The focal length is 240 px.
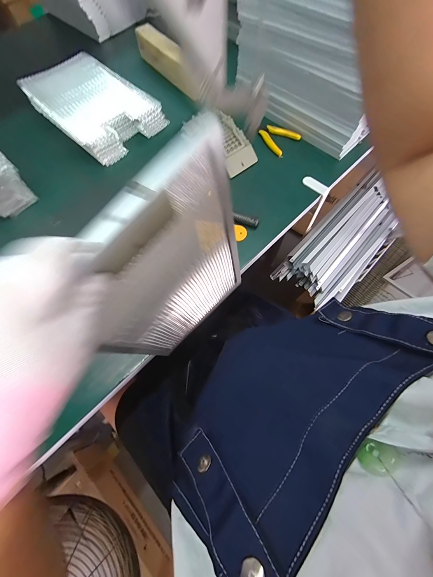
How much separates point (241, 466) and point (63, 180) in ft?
2.22

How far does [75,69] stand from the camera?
2.152 feet

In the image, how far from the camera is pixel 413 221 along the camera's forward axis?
0.23 meters

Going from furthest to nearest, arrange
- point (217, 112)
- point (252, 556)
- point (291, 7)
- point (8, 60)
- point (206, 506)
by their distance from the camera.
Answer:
1. point (8, 60)
2. point (291, 7)
3. point (217, 112)
4. point (206, 506)
5. point (252, 556)

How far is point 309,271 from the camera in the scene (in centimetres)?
60.9

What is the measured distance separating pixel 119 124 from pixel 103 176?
136 millimetres

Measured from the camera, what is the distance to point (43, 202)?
1.827ft

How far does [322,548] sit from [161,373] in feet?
1.39

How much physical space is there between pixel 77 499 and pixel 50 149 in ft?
3.11

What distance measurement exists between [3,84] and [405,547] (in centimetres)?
139.8

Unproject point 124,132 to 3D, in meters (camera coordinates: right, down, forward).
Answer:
(-0.229, -0.388, 0.601)

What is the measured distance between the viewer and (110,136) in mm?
568

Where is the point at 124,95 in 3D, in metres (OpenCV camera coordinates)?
(-0.233, -0.487, 0.609)

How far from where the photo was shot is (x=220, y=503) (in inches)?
6.77

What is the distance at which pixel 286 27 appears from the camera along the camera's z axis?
1.560 feet

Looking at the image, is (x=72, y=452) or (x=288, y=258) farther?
(x=72, y=452)

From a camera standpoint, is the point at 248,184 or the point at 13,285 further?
the point at 248,184

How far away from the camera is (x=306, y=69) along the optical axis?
1.642ft

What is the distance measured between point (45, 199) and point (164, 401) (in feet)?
1.73

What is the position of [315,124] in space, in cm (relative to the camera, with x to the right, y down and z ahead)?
(23.0, -37.9, 55.7)

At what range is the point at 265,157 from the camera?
23.04 inches

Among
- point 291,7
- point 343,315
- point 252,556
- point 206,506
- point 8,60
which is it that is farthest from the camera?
point 8,60

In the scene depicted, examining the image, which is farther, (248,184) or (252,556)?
(248,184)
